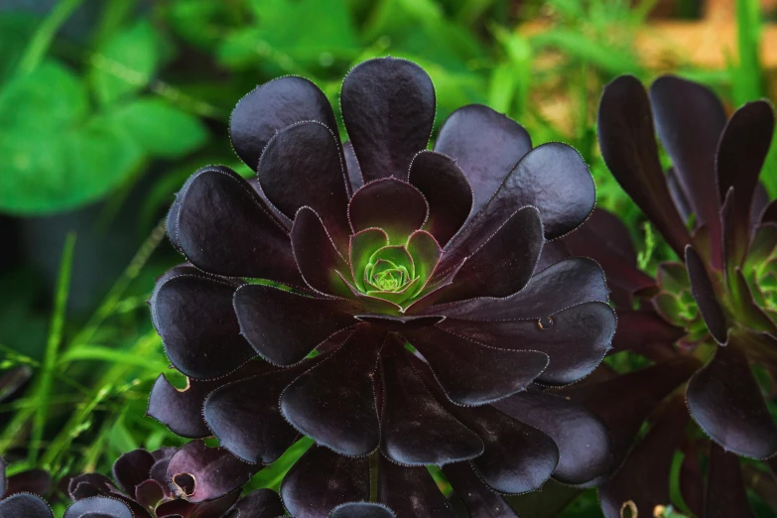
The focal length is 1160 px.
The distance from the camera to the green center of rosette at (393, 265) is 15.8 inches.
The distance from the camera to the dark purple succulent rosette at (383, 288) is 15.7 inches.
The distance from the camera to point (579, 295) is 14.9 inches.
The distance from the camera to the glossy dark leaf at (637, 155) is 17.1 inches.
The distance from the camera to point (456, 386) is 14.2 inches.
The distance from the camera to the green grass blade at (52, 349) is 19.8 inches.
